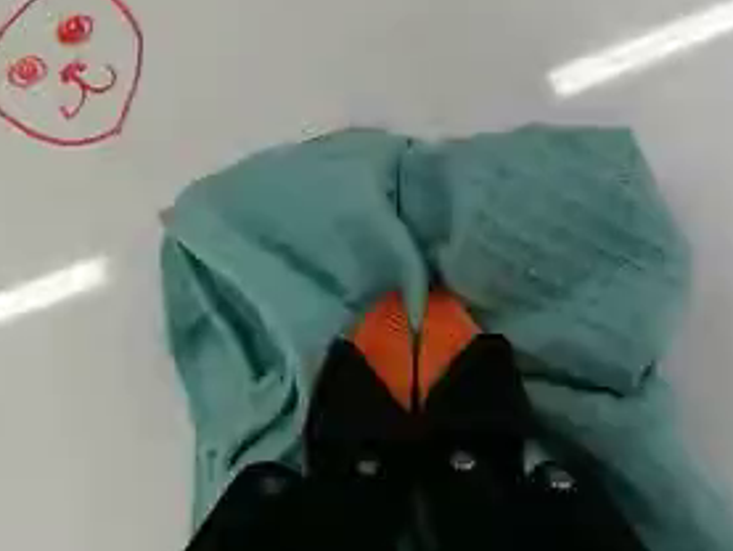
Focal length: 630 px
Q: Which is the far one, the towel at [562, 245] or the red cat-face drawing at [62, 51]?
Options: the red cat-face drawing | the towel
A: the red cat-face drawing
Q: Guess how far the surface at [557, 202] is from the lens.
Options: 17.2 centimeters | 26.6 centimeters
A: 17.2 centimeters
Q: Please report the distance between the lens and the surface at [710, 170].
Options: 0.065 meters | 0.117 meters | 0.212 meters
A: 0.212 meters
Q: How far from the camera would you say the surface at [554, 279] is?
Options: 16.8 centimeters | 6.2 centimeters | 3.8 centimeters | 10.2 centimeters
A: 16.8 centimeters
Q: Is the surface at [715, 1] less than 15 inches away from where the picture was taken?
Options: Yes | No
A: Yes
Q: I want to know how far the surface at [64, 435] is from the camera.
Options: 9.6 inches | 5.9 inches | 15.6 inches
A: 9.6 inches
